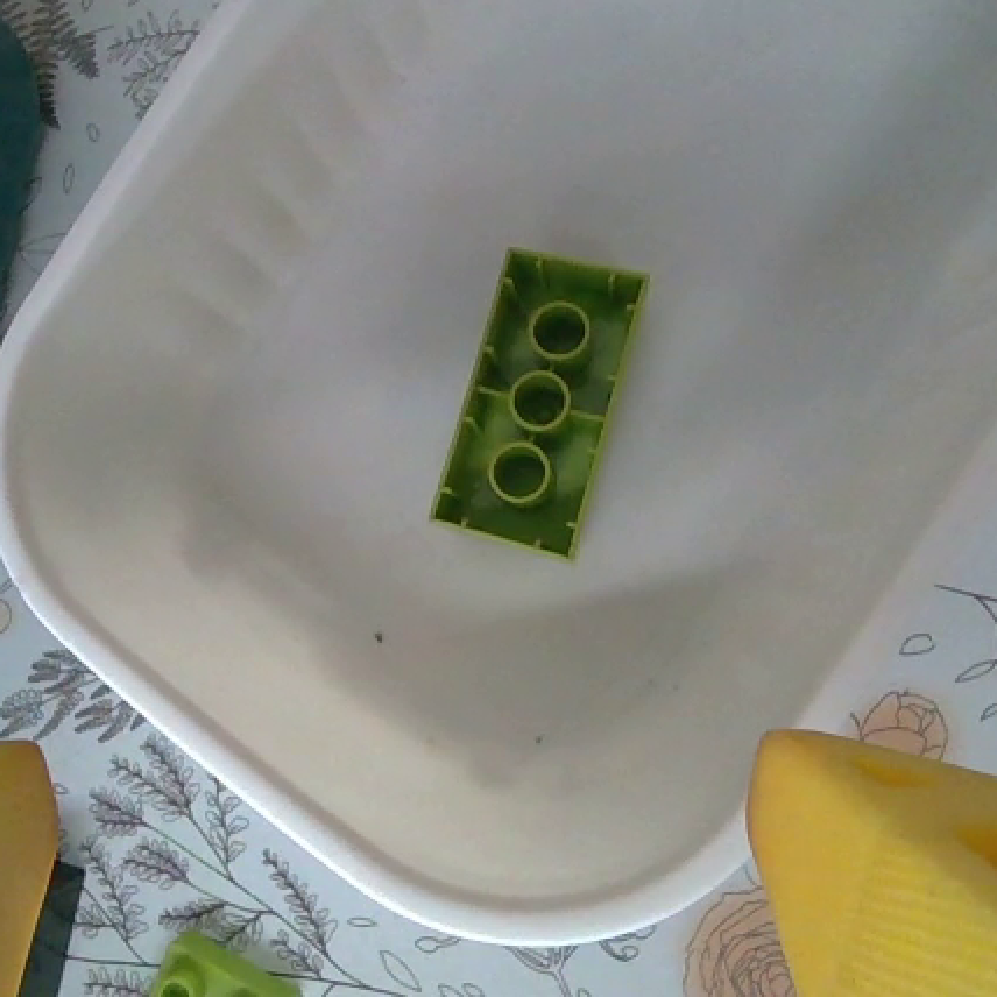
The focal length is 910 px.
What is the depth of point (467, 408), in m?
0.20
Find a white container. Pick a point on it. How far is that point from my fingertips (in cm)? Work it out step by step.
Where the fingertips would meet: at (402, 783), depth ≈ 9.3 cm
White container: at (105, 578), depth ≈ 18.2 cm
Forward = object depth - fingertip depth = 18.2 - 9.3 = 8.9 cm
Right of the fingertips ≈ -5.8 cm
Down from the fingertips ≈ -0.7 cm
Straight-line distance = √(forward² + right² + down²) = √(8.9² + (-5.8)² + (-0.7)²) = 10.6 cm
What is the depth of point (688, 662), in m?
0.20
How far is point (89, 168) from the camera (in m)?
0.26
